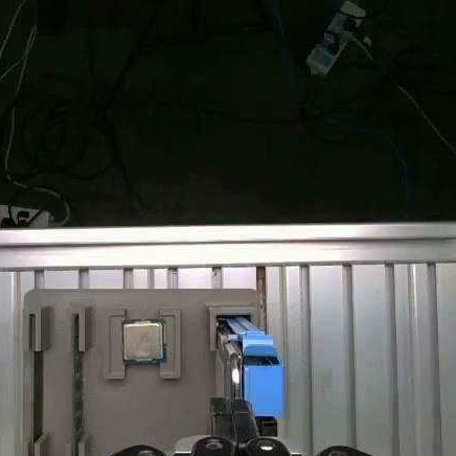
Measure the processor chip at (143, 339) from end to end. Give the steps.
True size ≈ 3.5 cm
Opposite edges: (143, 320), (144, 362)
Size in the image = sqrt((144 - 143)^2 + (362 - 320)^2) = 42 px
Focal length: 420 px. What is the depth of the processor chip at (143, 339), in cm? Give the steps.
Depth = focal length * true size / size in the image = 420 * 3.5 / 42 = 35.0 cm
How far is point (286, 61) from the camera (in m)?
1.226
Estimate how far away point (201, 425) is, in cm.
36.1
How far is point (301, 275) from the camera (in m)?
0.380
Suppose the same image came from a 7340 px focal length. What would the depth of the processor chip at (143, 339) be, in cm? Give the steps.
Depth = focal length * true size / size in the image = 7340 * 3.5 / 42 = 611.7 cm
